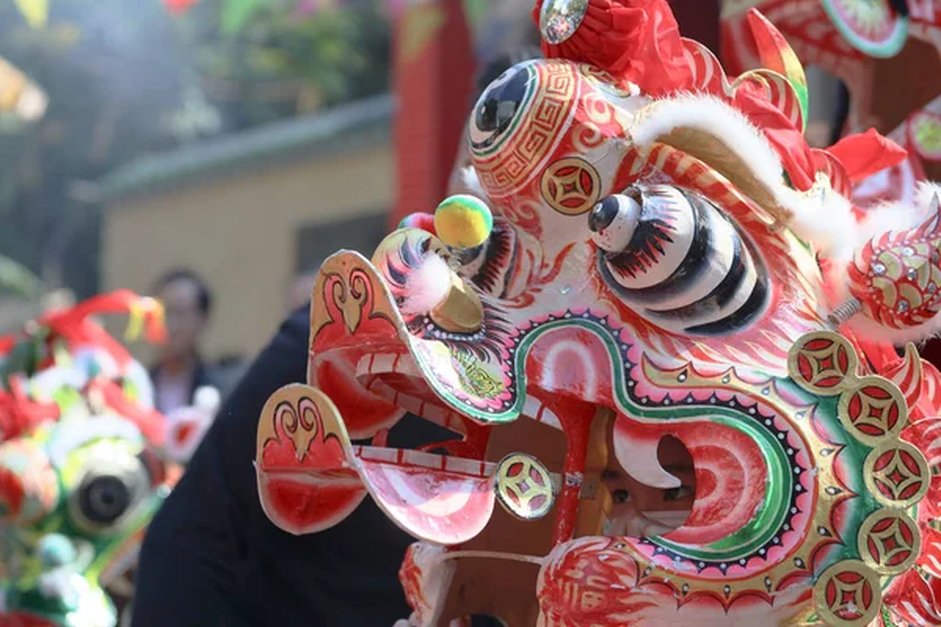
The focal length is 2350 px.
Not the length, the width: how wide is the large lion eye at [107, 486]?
The large lion eye at [107, 486]: about 0.15 m.
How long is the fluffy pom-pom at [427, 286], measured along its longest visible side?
Roughly 0.07 m at its longest.
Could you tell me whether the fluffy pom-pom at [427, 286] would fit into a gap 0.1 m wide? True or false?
true
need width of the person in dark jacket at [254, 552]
0.44 m wide.
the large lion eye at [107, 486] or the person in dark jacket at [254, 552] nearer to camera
The person in dark jacket is in front.
